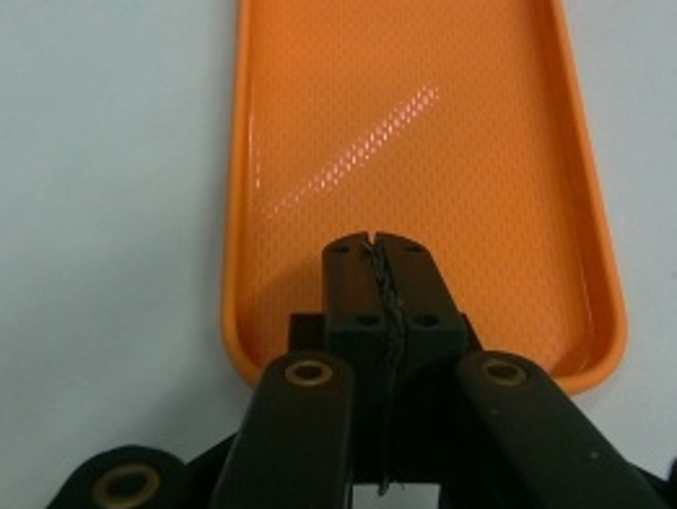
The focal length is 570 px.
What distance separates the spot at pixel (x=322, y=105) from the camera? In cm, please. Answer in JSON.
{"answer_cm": 13.2}
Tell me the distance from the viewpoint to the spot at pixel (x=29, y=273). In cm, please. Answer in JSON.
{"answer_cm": 11.4}
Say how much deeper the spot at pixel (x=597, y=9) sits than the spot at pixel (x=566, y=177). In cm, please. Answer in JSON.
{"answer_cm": 2.3}
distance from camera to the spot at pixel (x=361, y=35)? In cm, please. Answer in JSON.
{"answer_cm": 14.1}
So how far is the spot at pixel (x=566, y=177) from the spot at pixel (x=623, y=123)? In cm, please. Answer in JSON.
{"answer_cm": 2.3}
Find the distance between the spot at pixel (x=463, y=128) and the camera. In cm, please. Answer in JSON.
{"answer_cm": 13.2}
